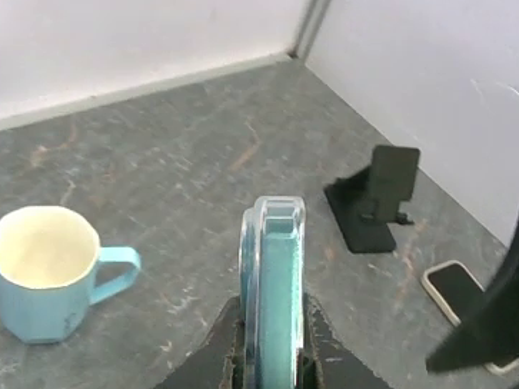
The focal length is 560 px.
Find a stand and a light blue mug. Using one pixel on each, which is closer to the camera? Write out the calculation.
Stand: pixel (369, 209), depth ≈ 68.9 cm
Light blue mug: pixel (45, 252), depth ≈ 45.0 cm
Comparison: 45.0 < 68.9
Answer: light blue mug
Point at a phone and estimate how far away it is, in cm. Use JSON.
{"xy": [449, 282], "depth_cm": 72.1}
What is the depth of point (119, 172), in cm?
66.4
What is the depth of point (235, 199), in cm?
69.9
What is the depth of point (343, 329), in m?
0.627
